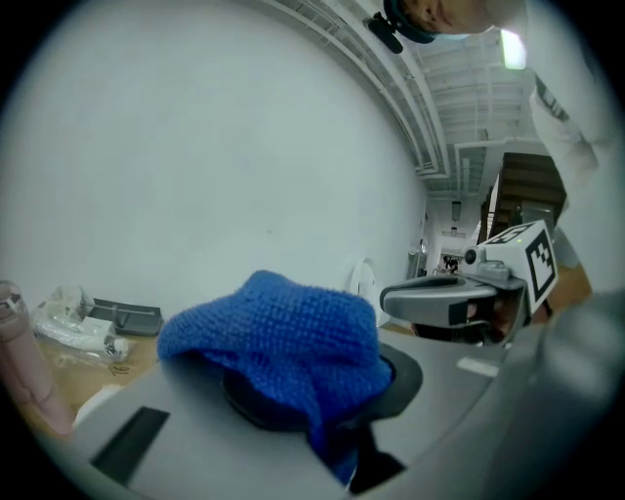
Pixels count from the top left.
Which object lies further away from the lens, the point at <244, 135> or the point at <430, 151>? Answer: the point at <430, 151>
Determine whether the point at <350, 252> is located at a distance greater than 2 meters from the camera. Answer: no
Tell me how far into the scene the point at <365, 241> sits, measured from the camera. Report lengths in metres. Answer: 1.13 meters
Work out whether the point at <203, 219> or the point at <423, 165> is the more distant one. Answer: the point at <423, 165>
does the point at <238, 170> exceed 0.21 meters in distance from the camera Answer: yes
